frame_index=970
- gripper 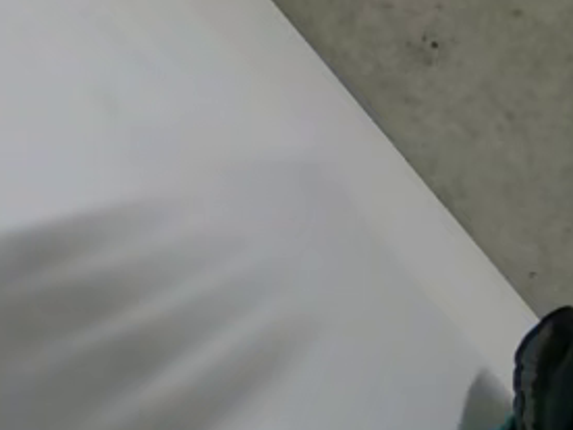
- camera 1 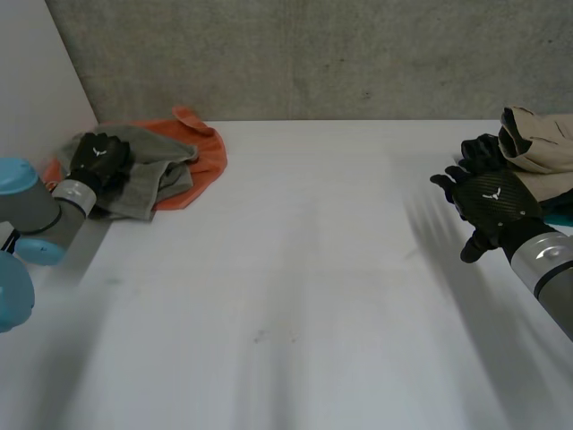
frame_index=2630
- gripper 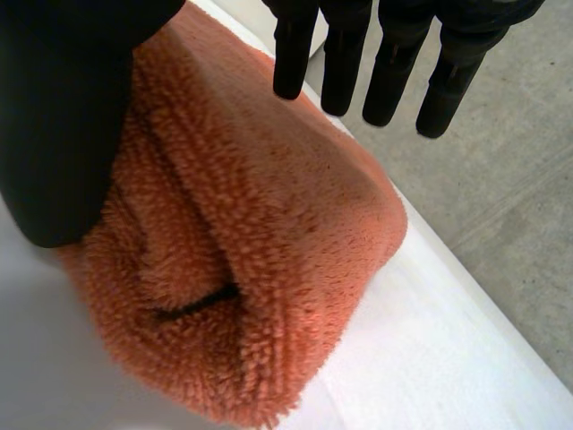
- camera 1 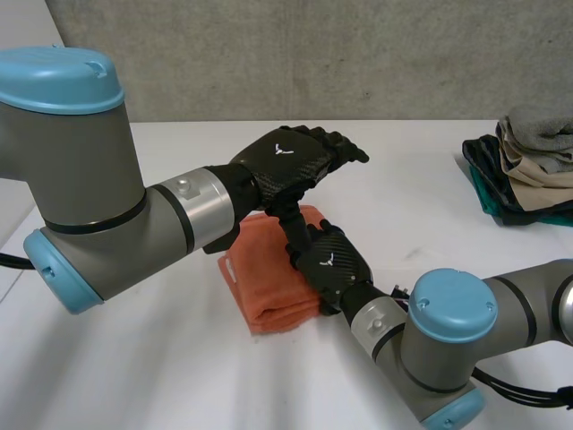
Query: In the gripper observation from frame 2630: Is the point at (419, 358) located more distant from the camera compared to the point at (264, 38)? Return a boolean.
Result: false
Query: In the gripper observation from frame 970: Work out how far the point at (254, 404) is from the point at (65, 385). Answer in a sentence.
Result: It comes to 81 millimeters.
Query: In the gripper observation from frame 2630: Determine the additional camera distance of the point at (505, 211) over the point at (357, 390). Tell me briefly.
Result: 428 millimeters, approximately.
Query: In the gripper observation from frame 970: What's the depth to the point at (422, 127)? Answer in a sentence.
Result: The point at (422, 127) sits about 663 millimeters away.
